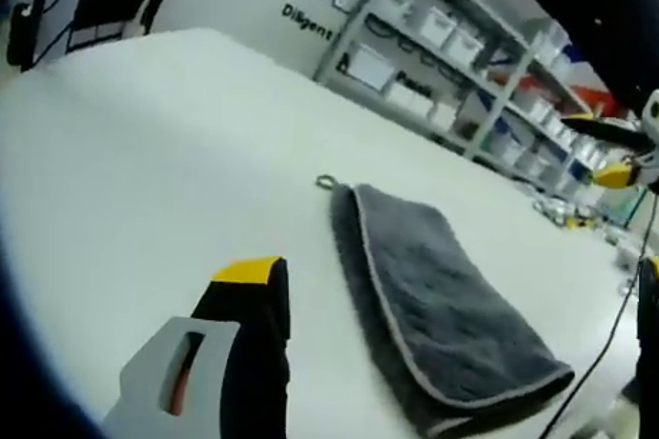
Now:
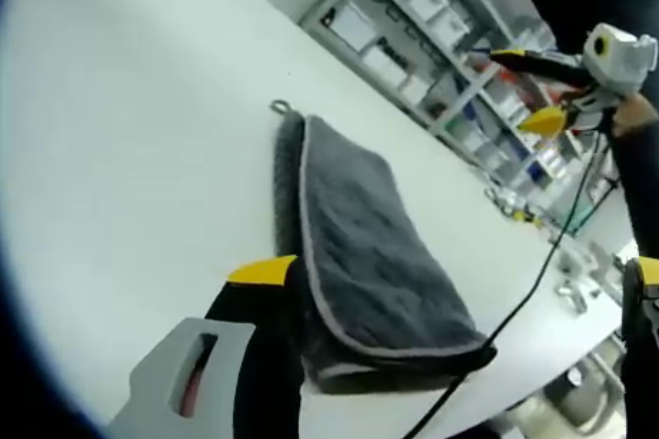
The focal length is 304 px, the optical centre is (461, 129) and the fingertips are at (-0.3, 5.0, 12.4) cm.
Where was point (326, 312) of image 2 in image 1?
[424, 381]
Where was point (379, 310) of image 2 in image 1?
[468, 366]
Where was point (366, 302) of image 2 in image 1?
[456, 362]
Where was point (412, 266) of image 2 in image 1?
[488, 314]
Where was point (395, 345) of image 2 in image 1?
[488, 394]
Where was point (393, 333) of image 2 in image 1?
[485, 384]
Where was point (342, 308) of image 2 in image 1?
[438, 375]
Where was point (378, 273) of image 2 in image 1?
[459, 331]
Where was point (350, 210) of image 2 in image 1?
[420, 275]
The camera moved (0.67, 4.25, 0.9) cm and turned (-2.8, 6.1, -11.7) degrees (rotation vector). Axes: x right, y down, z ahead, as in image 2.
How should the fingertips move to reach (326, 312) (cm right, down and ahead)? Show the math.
In image 1: (424, 381)
Lens distortion: too large to triangulate
Depth ~ 14.1 cm
Right of the camera ~ -7.9 cm
Down from the camera ~ 10.7 cm
From the fingertips = (right, down, depth) - fingertips = (-7.9, 10.7, 14.1) - (-0.3, 5.0, 12.4) = (-7.6, 5.7, 1.7) cm
Between the fingers? no
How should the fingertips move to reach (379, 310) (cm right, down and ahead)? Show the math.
In image 1: (468, 366)
Lens distortion: too large to triangulate
Depth ~ 17.0 cm
Right of the camera ~ -5.5 cm
Down from the camera ~ 12.0 cm
From the fingertips = (right, down, depth) - fingertips = (-5.5, 12.0, 17.0) - (-0.3, 5.0, 12.4) = (-5.2, 7.0, 4.6) cm
Between the fingers? no
